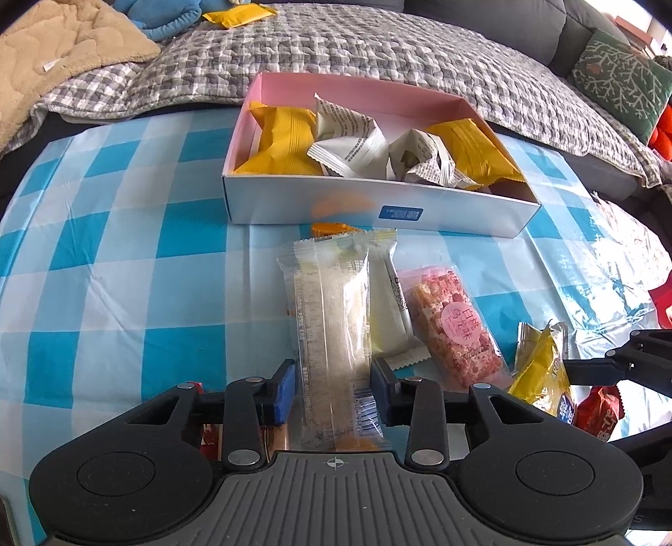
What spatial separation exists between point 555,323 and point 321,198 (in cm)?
21.3

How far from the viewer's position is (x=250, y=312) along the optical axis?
0.634 ft

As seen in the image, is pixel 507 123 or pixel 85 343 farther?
pixel 507 123

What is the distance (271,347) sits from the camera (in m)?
0.18

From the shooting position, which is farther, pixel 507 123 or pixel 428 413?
pixel 507 123

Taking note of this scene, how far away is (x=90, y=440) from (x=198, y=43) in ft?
1.62

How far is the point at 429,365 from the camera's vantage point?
18.2cm

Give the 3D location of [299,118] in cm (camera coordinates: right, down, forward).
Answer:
(-3.0, -14.1, 22.9)

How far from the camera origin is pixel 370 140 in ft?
0.71

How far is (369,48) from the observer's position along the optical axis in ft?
1.07

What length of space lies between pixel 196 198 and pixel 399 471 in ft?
0.82

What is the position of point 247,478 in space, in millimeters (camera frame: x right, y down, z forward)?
(-18, 38, 53)

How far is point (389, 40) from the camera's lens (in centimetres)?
33.9

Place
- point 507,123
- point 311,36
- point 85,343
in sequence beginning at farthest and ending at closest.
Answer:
point 507,123 > point 311,36 > point 85,343

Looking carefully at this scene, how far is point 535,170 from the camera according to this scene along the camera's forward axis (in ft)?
1.11

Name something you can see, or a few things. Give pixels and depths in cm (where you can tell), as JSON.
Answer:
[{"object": "grey quilt", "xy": [378, 55], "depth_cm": 32.7}, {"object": "red packet", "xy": [597, 416]}, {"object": "pink crisp bar", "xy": [454, 328], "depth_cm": 17.2}, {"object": "white packet", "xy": [391, 311], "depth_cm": 17.4}, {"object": "pink-lined white box", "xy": [294, 206], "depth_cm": 21.1}, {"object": "pale rice bar", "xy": [332, 319], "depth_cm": 14.8}]

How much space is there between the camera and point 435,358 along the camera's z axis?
0.570 ft

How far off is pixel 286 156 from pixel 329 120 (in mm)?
55
